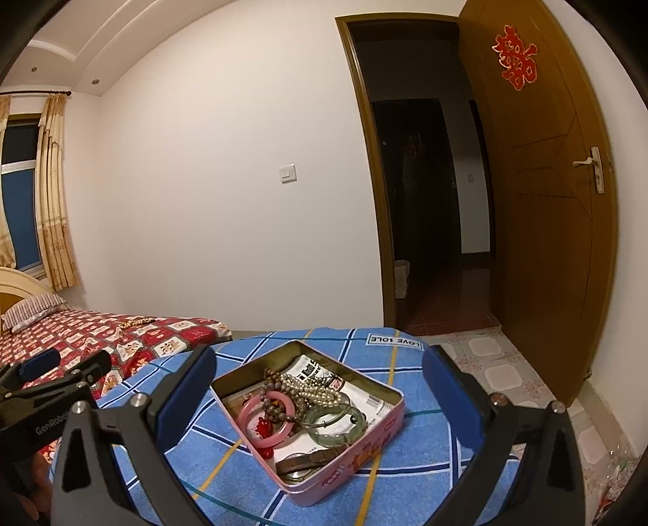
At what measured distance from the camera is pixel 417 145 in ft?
7.712

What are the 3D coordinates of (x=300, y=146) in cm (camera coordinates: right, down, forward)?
(-8.4, -69.7, 120.5)

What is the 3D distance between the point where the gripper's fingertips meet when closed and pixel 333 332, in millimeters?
314

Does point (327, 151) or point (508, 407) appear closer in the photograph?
point (508, 407)

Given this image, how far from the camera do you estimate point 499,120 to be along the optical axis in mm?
853

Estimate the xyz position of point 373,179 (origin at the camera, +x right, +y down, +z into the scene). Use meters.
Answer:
(0.291, -0.499, 1.182)

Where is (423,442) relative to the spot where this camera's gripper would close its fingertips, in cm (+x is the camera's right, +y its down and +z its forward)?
(10.7, 13.2, 6.4)

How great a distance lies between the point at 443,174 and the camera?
2390 millimetres

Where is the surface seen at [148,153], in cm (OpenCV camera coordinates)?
(-125.1, -91.6, 137.0)

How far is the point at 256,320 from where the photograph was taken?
5.181 ft

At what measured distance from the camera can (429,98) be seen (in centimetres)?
213.4

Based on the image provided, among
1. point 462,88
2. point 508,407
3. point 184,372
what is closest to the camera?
point 508,407

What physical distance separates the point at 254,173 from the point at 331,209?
1.591 feet

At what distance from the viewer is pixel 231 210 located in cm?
138.4

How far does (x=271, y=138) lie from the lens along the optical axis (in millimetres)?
1217

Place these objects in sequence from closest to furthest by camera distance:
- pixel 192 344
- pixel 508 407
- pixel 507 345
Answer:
pixel 508 407 < pixel 192 344 < pixel 507 345

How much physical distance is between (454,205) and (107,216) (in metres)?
3.597

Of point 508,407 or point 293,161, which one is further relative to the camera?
point 293,161

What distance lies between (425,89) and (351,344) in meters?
3.149

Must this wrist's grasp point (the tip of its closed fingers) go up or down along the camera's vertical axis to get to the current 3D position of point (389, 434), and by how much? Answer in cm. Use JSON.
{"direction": "down", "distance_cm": 12.3}

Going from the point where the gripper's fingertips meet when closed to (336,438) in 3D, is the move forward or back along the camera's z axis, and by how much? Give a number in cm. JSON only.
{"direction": "forward", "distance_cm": 8.3}

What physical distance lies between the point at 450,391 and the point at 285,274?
1382 mm

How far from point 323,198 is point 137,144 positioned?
1.567 m

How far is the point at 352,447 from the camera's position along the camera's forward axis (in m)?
0.170

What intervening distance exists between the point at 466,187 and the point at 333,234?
2.122 meters

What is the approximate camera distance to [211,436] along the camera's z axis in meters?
0.240

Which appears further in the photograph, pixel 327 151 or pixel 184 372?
pixel 327 151
